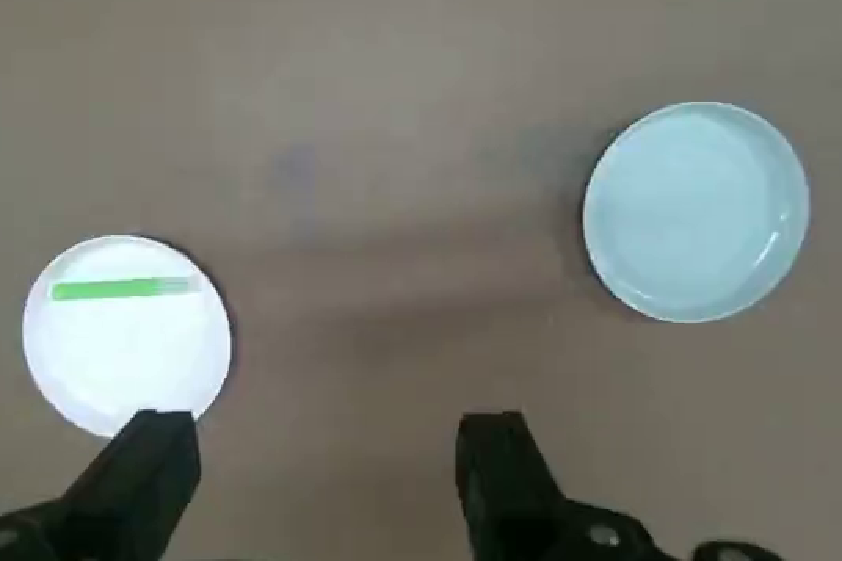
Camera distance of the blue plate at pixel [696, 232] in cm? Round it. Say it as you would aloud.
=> fifty-one centimetres
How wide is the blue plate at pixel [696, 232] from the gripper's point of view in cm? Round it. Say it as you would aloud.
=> nineteen centimetres
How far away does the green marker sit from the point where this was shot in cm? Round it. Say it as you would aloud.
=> fifty-three centimetres
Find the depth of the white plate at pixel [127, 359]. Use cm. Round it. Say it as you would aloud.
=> fifty-four centimetres
